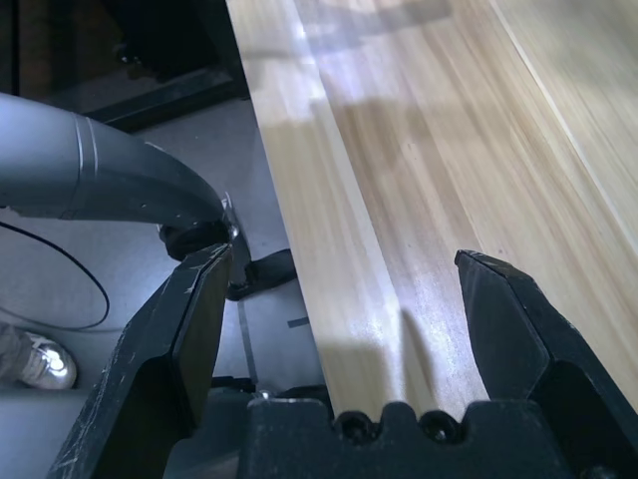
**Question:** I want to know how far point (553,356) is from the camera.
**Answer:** 7.7 cm

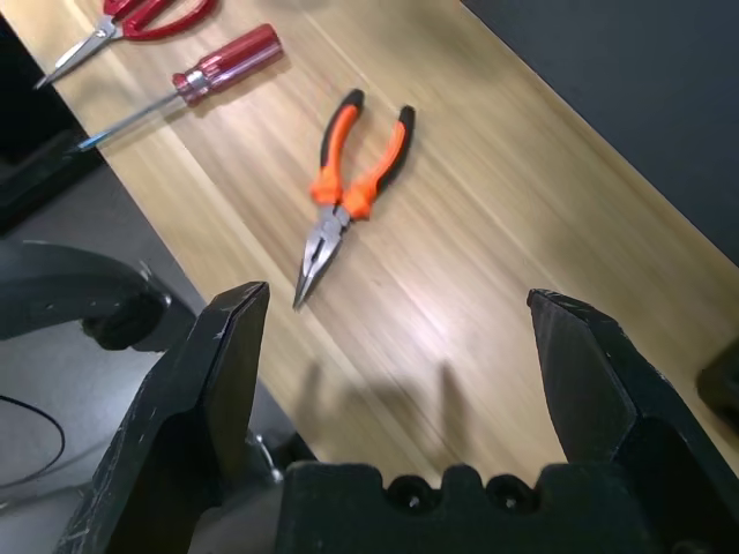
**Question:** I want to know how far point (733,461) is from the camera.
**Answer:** 27.1 cm

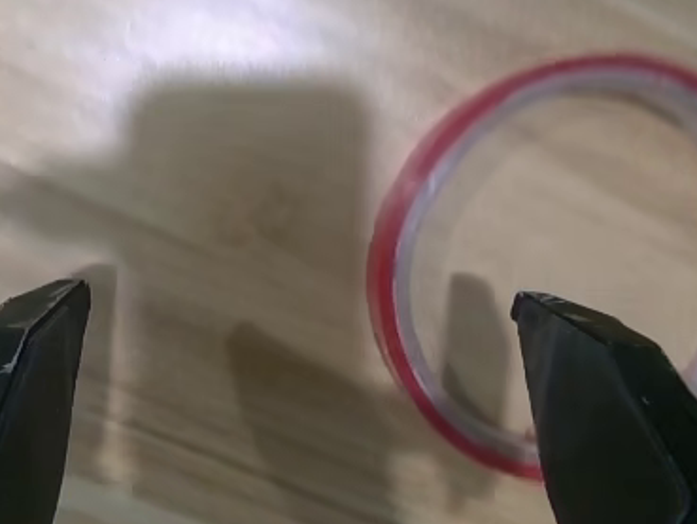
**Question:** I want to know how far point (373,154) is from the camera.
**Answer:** 16.0 cm

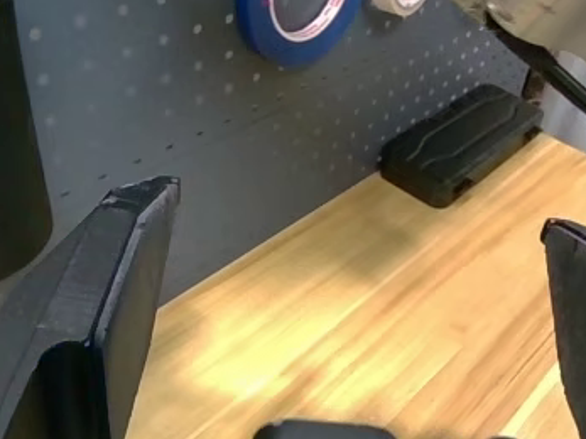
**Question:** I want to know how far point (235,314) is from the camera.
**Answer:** 50.8 cm

